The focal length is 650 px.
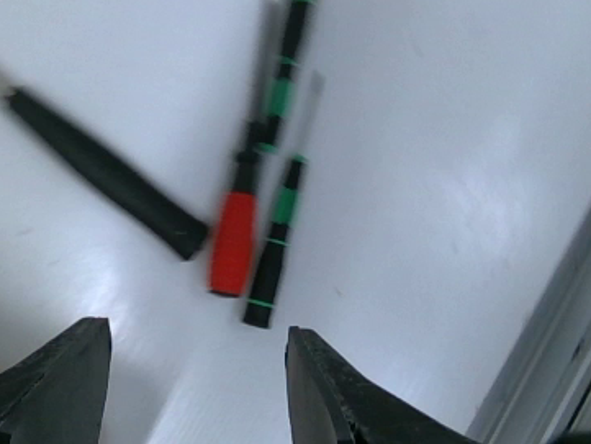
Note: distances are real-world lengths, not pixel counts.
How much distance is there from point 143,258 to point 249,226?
63mm

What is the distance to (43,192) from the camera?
0.344 m

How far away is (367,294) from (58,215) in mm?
181

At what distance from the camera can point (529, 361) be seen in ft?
1.294

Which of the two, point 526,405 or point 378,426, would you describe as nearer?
point 378,426

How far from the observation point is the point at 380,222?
0.380 metres

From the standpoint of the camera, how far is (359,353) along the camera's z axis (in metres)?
0.375

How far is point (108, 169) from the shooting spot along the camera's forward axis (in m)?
0.338

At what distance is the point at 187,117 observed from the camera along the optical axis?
1.184ft

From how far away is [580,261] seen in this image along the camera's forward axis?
403mm

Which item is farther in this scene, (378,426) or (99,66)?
(99,66)

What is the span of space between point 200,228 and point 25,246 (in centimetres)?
9.8

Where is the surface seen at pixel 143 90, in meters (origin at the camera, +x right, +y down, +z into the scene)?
(-0.085, -0.073, 0.357)

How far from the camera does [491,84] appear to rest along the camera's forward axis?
0.396 m

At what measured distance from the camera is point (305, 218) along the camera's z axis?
37.1 cm

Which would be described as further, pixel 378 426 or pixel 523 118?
pixel 523 118

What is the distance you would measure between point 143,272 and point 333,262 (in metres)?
0.108

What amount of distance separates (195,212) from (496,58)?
0.198 metres

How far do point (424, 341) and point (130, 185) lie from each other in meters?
0.191

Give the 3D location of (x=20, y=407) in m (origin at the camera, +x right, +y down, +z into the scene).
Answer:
(-0.039, 0.026, 0.087)

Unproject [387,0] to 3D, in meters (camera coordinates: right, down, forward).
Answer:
(0.051, -0.126, 0.386)
